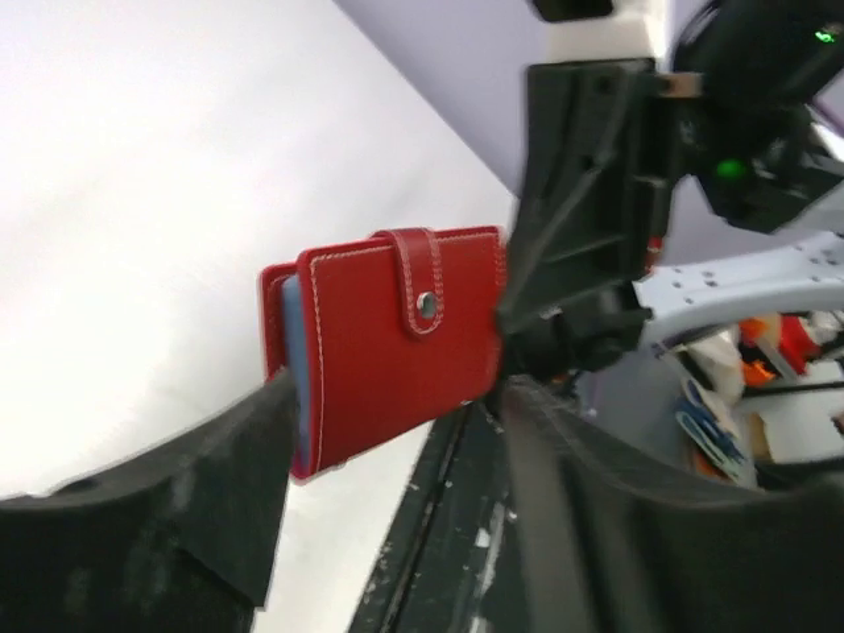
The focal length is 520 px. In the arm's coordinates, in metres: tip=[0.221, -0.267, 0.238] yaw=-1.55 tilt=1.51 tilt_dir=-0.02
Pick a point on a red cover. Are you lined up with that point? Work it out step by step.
Red cover: at (400, 302)
Going straight down, the gripper lands at: (330, 434)
Error right in the image ≈ 0.008 m
Error up in the image ≈ 0.044 m
Image right, in the arm's axes = (cos(yaw), sin(yaw)) = (cos(-1.55), sin(-1.55)) = (0.021, -1.000)
Image up, in the arm's axes = (-sin(yaw), cos(yaw)) = (1.000, 0.021)
Move = error right × image right + error up × image up = 0.008 × (0.021, -1.000) + 0.044 × (1.000, 0.021) = (0.044, -0.007) m
Target = tip + move = (0.221, -0.267) + (0.044, -0.007) = (0.265, -0.274) m
Distance to move = √(0.044² + (-0.007)²) = 0.045 m
Lined up (within 0.02 m)? 0.045 ≥ 0.02, so no
